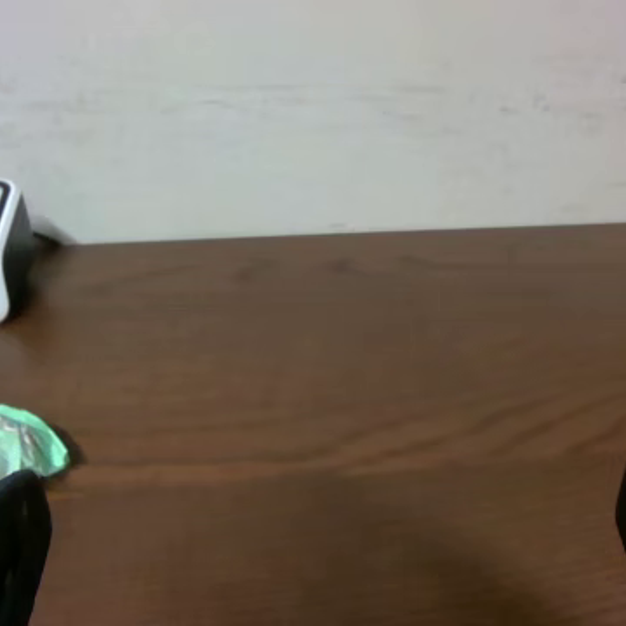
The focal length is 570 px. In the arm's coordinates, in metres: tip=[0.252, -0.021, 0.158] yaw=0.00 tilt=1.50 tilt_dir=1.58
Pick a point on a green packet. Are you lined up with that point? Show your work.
Green packet: pixel (0, 442)
Where the gripper would land if lowered vertically: below the image
Offset right in the image ≈ -0.172 m
Offset up in the image ≈ 0.159 m
Image right, in the arm's axes = (cos(yaw), sin(yaw)) = (cos(0.00), sin(0.00)) = (1.000, 0.000)
Image up, in the arm's axes = (-sin(yaw), cos(yaw)) = (0.000, 1.000)
Move = offset right × image right + offset up × image up = -0.172 × (1.000, 0.000) + 0.159 × (0.000, 1.000) = (-0.172, 0.159) m
New position = tip + move = (0.252, -0.021) + (-0.172, 0.159) = (0.080, 0.138) m
Distance to move = √((-0.172)² + 0.159²) = 0.234 m
Lined up (within 0.02 m)? 0.234 ≥ 0.02, so no
